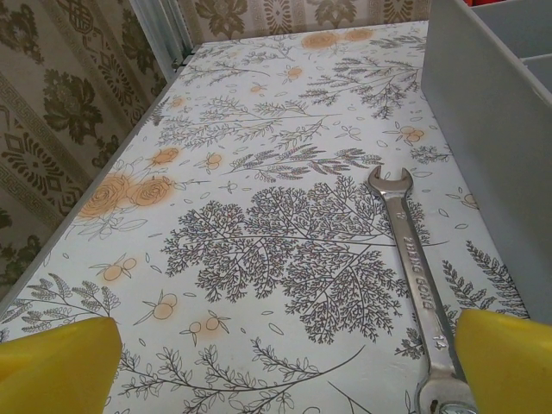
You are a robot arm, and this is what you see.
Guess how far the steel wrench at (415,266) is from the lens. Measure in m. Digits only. 0.168
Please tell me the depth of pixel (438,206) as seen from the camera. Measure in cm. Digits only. 19.1
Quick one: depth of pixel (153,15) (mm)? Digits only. 416
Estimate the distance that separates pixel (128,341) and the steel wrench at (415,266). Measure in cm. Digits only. 15.1
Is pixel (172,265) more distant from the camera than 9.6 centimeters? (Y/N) Y.
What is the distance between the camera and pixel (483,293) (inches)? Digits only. 6.1
